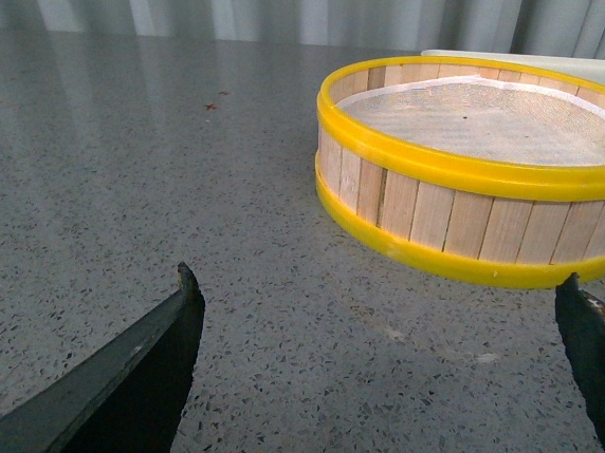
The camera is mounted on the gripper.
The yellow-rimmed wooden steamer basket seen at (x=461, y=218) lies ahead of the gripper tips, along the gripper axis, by 10cm.
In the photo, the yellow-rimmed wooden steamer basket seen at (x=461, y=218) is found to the right of the gripper.
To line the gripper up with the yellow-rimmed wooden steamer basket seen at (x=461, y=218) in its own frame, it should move 5cm right and 4cm down.
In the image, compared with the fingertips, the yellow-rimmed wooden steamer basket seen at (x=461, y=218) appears higher.
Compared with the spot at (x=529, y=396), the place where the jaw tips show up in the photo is higher.
